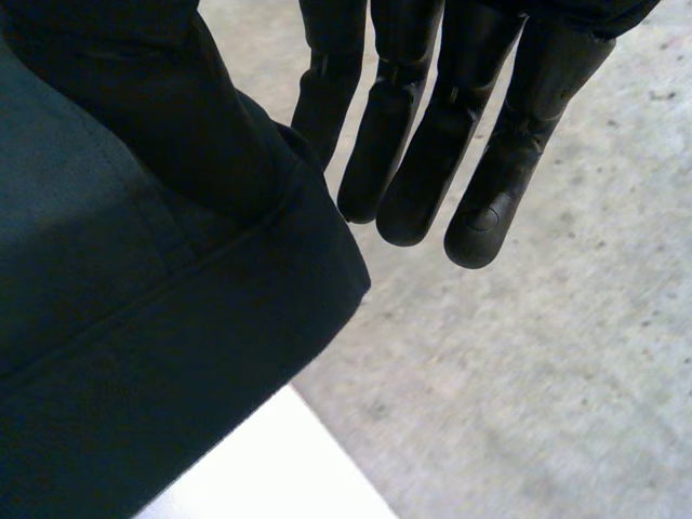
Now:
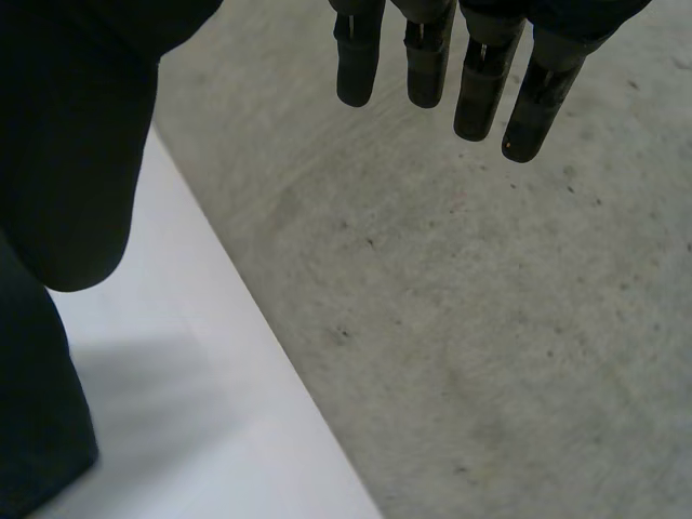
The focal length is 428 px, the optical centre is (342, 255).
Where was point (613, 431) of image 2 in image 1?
[666, 474]
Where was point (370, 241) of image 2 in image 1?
[388, 315]
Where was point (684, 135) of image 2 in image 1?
[674, 164]
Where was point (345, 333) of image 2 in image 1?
[381, 408]
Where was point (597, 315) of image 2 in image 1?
[623, 356]
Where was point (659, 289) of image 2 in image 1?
[681, 321]
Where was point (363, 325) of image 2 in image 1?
[397, 398]
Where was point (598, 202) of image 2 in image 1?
[602, 244]
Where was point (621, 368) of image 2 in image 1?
[659, 407]
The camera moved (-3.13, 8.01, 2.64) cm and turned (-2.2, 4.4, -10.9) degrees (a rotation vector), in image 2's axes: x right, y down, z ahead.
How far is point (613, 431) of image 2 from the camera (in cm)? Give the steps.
In image 1: (666, 474)
Lens distortion: small
With the camera's turn undone = (666, 474) rotated by (2.2, -4.4, 10.9) degrees = (570, 494)
Disparity in y = 494 - 431 = 63 px
Pixels from centre = 494 - 255 = 239 px
Depth = (focal length * move down - pixels from centre * move ahead) / disparity = (428 * 8.01 - 239 * 2.64) / 63 = (3428.28 - 630.96) / 63 = 2797.32 / 63 = 44.4 cm
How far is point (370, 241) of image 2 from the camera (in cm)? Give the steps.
In image 1: (388, 315)
Lens distortion: small
With the camera's turn undone = (388, 315) rotated by (2.2, -4.4, 10.9) degrees = (345, 303)
Disparity in y = 303 - 241 = 62 px
Pixels from centre = 303 - 255 = 48 px
Depth = (focal length * move down - pixels from centre * move ahead) / disparity = (428 * 8.01 - 48 * 2.64) / 62 = (3428.28 - 126.72) / 62 = 3301.56 / 62 = 53.3 cm
